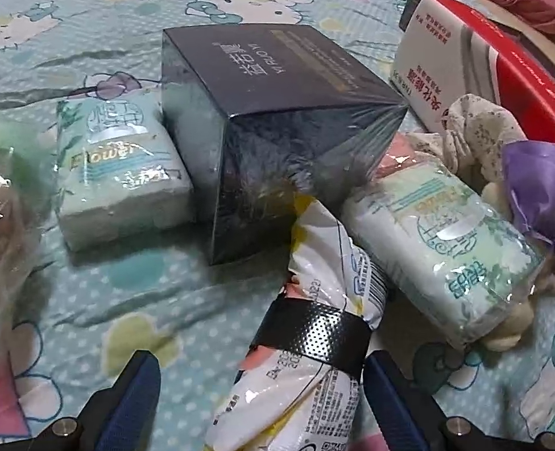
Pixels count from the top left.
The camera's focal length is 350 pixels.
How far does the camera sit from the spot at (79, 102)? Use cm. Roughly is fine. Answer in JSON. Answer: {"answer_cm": 13}
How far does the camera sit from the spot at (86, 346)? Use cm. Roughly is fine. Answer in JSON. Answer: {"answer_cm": 11}
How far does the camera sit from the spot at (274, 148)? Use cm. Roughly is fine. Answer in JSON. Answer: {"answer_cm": 11}
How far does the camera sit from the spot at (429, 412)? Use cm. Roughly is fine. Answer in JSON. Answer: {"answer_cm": 8}
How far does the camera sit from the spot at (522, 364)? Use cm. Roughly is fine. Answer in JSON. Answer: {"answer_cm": 15}
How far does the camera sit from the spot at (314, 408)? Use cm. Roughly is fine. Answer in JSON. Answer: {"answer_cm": 10}
